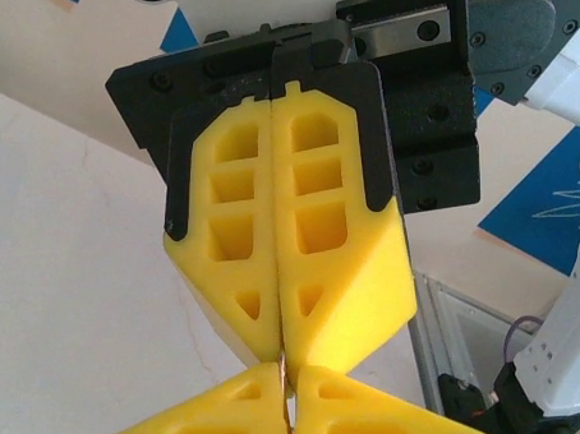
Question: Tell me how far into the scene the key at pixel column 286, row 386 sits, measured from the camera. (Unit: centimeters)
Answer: 8.7

